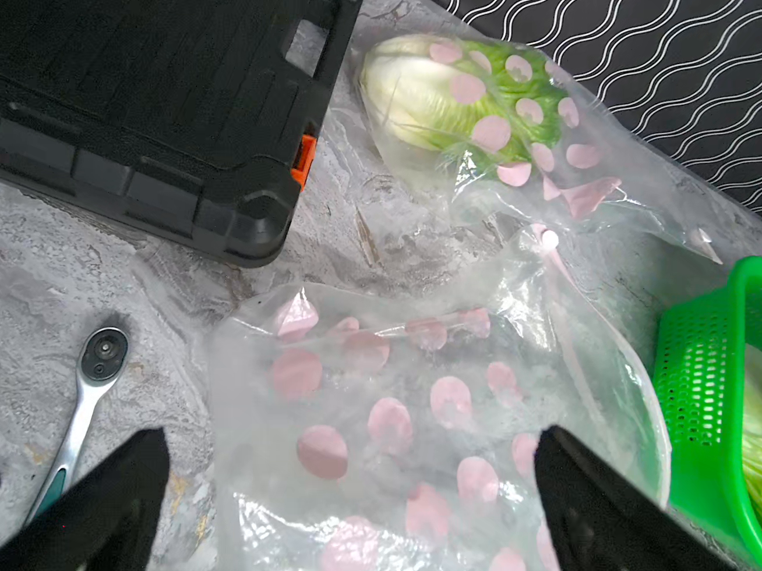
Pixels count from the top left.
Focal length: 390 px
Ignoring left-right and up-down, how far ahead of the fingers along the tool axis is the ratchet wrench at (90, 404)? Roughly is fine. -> 10 cm.
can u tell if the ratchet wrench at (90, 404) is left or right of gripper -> Left.
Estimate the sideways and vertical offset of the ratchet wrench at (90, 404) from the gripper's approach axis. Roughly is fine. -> Left by 16 cm and down by 10 cm.
